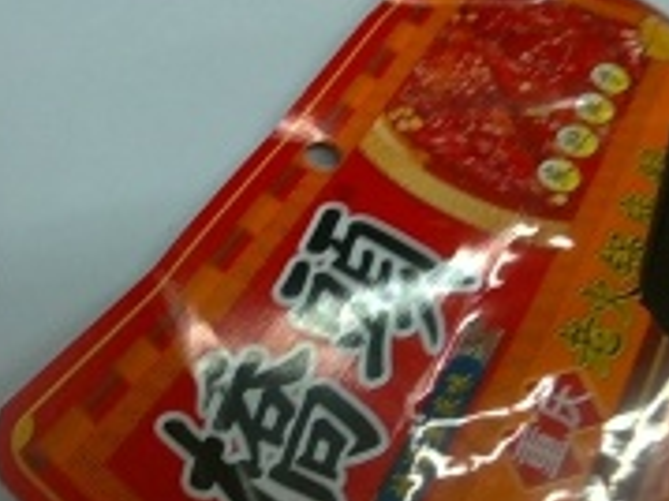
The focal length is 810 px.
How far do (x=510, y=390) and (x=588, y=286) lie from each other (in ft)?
0.093

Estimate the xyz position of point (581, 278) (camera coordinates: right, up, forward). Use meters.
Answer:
(0.046, -0.005, 0.159)

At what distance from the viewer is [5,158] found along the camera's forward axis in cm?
15.8

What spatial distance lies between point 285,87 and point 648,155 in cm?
7.9

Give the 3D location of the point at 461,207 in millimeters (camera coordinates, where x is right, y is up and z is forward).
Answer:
(25, 9, 166)

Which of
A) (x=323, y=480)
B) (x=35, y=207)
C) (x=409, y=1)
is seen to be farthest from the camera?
(x=409, y=1)

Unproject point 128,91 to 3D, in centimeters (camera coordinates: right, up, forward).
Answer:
(-4.5, 3.5, 17.2)

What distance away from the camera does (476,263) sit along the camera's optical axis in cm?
15.9

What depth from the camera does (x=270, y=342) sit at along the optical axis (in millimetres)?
144

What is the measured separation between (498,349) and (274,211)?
49 millimetres

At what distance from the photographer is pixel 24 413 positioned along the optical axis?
0.117m

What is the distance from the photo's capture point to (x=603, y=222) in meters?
0.167

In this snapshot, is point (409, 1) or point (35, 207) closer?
point (35, 207)

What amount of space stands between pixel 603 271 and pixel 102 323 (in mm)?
94

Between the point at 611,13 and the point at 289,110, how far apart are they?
8.8cm

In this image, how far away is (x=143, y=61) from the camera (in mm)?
178

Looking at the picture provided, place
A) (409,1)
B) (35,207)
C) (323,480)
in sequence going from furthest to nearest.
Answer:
(409,1) > (35,207) > (323,480)

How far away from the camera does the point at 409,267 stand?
0.515 ft

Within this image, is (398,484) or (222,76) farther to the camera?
(222,76)

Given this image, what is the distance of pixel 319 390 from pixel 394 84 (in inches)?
2.98

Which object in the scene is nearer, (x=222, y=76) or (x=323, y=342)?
(x=323, y=342)

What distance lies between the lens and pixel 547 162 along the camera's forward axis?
0.175m

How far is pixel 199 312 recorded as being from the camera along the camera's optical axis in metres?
0.144
